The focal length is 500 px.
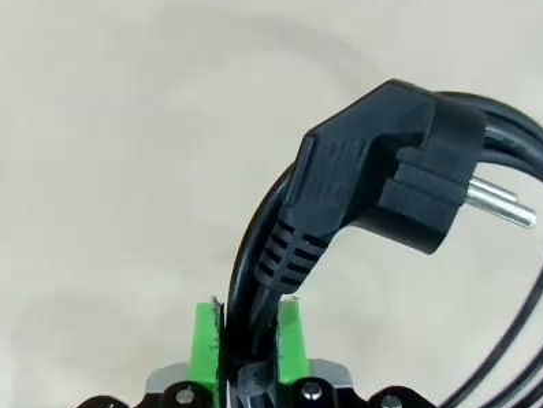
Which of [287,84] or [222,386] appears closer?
[222,386]

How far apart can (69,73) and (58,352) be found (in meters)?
0.218

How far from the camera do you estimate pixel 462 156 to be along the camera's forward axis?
10.6cm

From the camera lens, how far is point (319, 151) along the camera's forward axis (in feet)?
0.361

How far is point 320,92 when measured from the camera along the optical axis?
27.8 cm

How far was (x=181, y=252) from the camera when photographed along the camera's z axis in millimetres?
319

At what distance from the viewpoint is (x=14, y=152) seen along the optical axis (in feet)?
0.976

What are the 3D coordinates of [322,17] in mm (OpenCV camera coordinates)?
(29, -104, 262)

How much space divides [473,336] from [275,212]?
0.272m

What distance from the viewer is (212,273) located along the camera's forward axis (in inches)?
12.72

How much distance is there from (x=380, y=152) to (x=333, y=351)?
0.262 metres

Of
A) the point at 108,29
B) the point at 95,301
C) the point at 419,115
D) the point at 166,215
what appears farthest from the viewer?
the point at 95,301

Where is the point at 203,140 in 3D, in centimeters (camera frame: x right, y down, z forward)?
(-4.0, -3.8, 29.1)

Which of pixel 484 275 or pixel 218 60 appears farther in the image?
pixel 484 275

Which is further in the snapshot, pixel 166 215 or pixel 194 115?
pixel 166 215

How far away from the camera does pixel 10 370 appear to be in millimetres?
369

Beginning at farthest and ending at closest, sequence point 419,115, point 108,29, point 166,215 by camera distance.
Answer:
1. point 166,215
2. point 108,29
3. point 419,115

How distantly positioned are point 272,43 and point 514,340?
0.274m

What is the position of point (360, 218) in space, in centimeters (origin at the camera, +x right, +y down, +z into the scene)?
(2.1, 0.3, 11.6)

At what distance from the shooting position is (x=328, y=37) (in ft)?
0.874

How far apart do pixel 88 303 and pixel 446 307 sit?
0.837 ft

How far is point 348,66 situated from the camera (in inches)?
10.70

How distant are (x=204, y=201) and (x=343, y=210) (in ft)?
0.659
